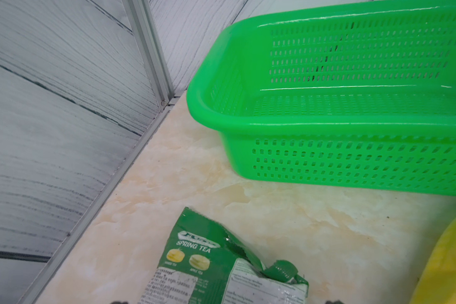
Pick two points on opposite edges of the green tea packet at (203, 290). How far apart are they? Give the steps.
True size: about 11.6 cm
Opposite edges: (147, 284), (306, 301)
Size in pixels = sqrt((306 - 147)^2 + (301 - 284)^2) = 160 px
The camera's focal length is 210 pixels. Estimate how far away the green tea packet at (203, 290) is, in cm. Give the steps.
Depth = focal length * true size / size in pixels = 210 * 11.6 / 160 = 15.2 cm
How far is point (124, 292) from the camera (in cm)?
18.2
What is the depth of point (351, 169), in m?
0.19
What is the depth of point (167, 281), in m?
0.16
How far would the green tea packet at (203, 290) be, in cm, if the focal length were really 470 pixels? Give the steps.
Depth = focal length * true size / size in pixels = 470 * 11.6 / 160 = 34.1 cm
